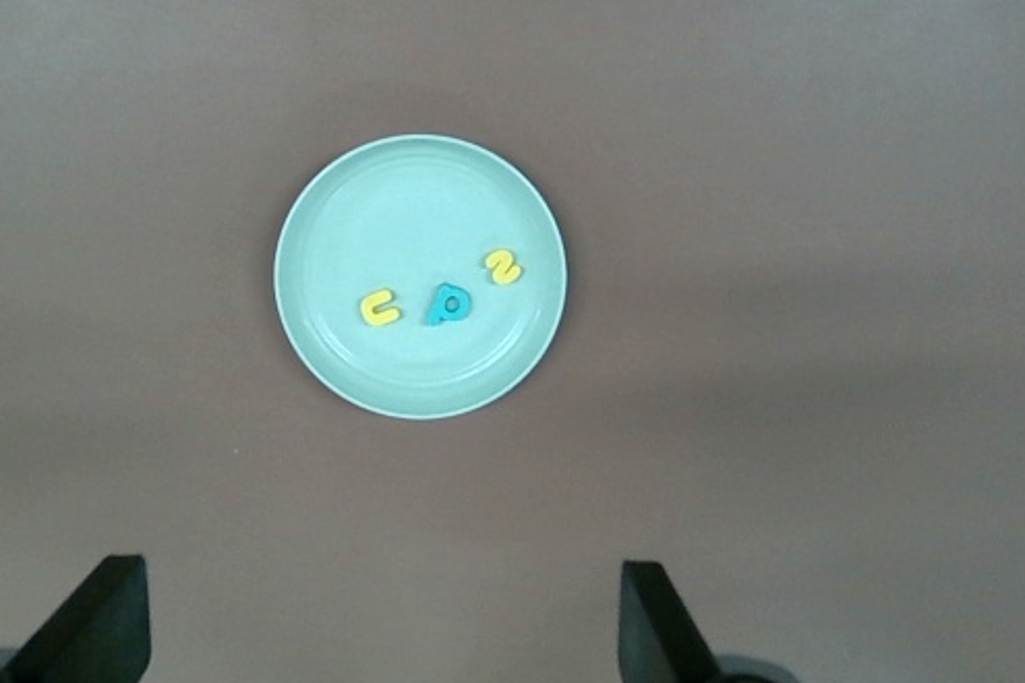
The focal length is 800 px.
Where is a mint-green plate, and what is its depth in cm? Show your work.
Pixel: (404, 216)
Endpoints: (276, 297), (565, 256)
Span in pixels = sqrt((565 - 276)**2 + (297 - 256)**2) = 292 px
True span ~ 19.9 cm
Distance = focal length * true span / span in pixels = 800 * 19.9 / 292 = 54.5 cm
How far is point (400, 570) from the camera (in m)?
0.621
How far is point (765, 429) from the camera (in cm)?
59.7
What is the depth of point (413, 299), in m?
0.569
